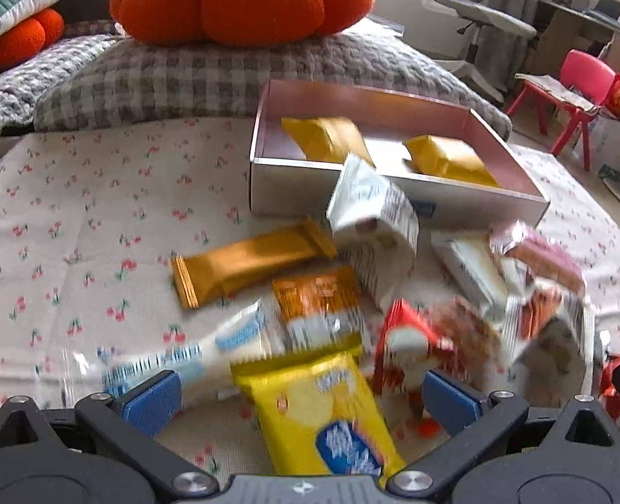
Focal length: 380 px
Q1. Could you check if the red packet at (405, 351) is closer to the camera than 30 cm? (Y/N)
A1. Y

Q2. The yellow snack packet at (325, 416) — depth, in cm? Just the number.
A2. 15.1

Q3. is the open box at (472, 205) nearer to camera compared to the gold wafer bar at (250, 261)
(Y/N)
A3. N

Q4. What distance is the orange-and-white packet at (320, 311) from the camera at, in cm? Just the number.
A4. 20.9

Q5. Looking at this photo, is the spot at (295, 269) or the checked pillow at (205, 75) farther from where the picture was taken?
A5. checked pillow at (205, 75)

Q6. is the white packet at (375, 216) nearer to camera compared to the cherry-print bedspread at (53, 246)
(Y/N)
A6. Y

